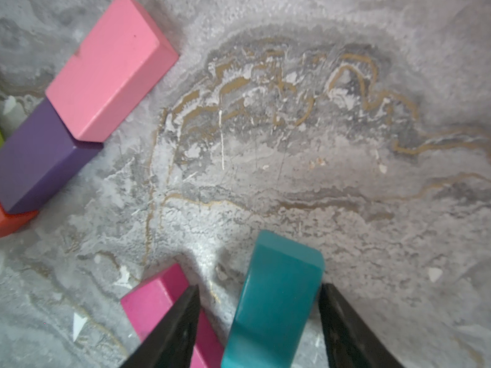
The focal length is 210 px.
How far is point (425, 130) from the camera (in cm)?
8.4
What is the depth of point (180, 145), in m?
0.106
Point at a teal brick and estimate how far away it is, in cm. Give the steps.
Position in the image: (284, 276)
Endpoints: (240, 298), (308, 317)
Size in the image = sqrt((308 - 240)^2 + (317 - 298)^2) = 71 px
Physical size: about 2.8 cm
Depth = focal length * physical size / size in the image = 210 * 2.8 / 71 = 8.3 cm
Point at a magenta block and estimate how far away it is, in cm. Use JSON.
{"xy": [147, 302], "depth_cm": 9.9}
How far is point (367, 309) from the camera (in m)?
0.094
